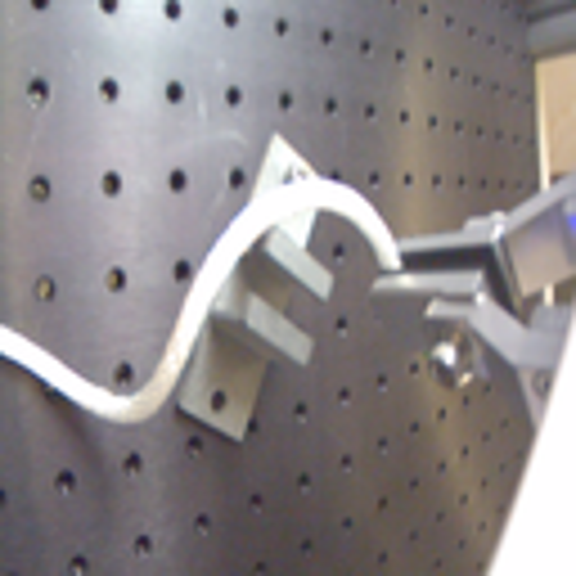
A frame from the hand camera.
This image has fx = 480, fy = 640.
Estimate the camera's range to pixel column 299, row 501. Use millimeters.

202 mm

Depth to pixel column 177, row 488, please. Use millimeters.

168 mm

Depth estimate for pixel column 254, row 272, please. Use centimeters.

17.9 cm

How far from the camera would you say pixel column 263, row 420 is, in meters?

0.190 m

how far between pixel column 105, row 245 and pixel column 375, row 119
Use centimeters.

13.6 cm

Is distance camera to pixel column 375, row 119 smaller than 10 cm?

No

